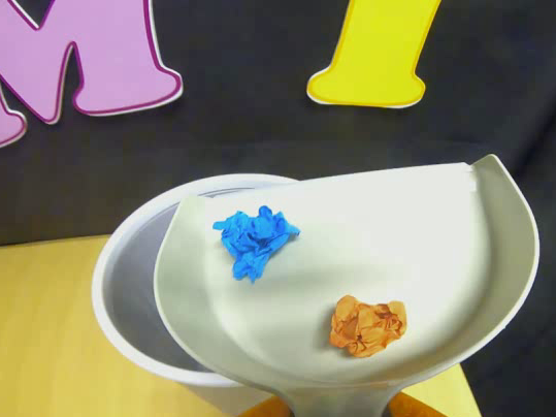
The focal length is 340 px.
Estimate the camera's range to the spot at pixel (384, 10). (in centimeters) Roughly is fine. Around 20 cm
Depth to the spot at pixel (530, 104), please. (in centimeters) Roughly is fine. Around 26 cm
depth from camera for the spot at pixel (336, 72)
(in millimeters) Around 246 mm
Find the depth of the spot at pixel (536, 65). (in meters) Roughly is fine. Around 0.22 m
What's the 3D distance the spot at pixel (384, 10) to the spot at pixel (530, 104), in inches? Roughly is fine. Around 8 in
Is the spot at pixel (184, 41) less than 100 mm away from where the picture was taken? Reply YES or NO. NO
